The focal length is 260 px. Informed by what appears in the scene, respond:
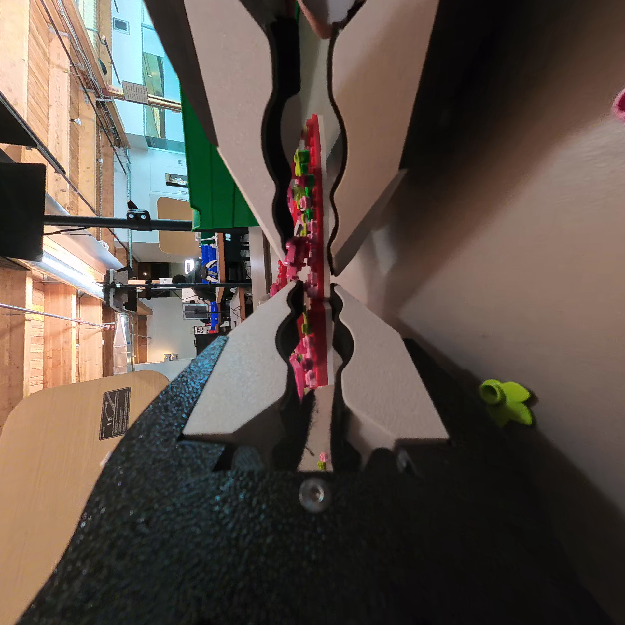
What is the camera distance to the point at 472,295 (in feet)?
0.306

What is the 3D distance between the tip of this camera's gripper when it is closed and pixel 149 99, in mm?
6362

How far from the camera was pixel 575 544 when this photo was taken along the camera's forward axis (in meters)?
0.069

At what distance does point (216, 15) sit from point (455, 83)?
0.225 ft

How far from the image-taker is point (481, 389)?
3.41 inches

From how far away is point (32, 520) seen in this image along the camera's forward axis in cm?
33.8

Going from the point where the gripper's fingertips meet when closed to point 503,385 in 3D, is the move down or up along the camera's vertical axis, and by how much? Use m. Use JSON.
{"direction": "down", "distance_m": 0.038}

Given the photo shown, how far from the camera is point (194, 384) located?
0.251 feet

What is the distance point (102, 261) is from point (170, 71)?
3.828 meters

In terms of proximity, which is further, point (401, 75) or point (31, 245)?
point (31, 245)

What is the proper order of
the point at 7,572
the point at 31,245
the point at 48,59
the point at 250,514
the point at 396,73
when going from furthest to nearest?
the point at 48,59
the point at 31,245
the point at 7,572
the point at 396,73
the point at 250,514

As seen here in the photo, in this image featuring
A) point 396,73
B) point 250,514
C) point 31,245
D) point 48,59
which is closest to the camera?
point 250,514

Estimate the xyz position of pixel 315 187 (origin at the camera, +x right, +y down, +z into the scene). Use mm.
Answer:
(2, -69, 145)

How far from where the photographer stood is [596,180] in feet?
0.206

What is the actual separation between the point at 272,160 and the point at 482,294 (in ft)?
0.298

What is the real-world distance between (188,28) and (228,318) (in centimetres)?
413.1

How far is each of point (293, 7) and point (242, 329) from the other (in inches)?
4.33

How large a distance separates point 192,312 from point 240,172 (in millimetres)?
3617

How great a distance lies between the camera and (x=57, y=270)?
3447 mm

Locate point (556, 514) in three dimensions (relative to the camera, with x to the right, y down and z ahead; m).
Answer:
(0.068, 0.056, 0.073)

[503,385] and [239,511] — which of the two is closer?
[239,511]

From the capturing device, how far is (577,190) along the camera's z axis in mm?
66

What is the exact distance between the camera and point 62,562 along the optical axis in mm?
45

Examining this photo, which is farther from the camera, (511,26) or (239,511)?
(511,26)

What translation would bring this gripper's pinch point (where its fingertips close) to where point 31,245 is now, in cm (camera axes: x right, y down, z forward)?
(-45.8, -9.4, 27.5)

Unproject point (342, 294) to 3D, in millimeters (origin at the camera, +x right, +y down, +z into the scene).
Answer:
(14, -8, 121)

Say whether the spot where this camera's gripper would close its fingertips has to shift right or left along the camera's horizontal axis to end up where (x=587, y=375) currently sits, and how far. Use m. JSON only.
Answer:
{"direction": "right", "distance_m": 0.069}
